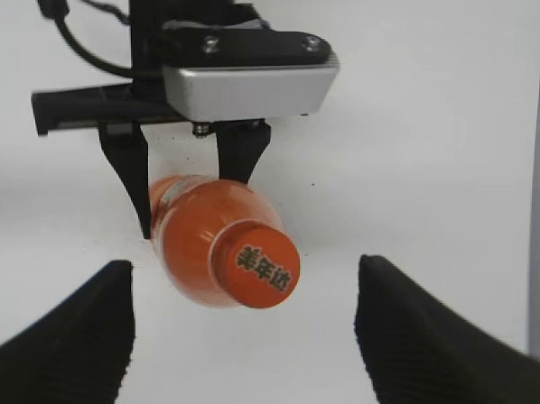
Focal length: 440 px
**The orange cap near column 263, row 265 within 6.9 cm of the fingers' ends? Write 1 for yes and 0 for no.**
1

